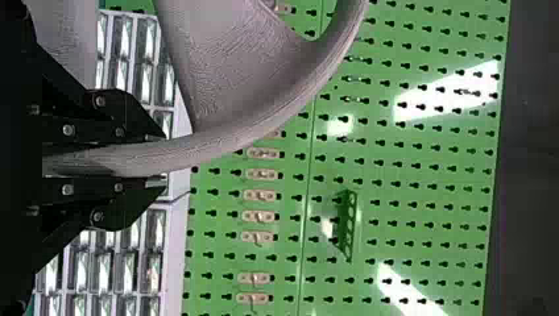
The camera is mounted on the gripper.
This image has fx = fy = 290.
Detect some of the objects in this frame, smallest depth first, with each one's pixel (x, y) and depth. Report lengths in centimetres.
white grid panel: [137, 270], 48.8 cm
green pegboard: [377, 198], 69.0 cm

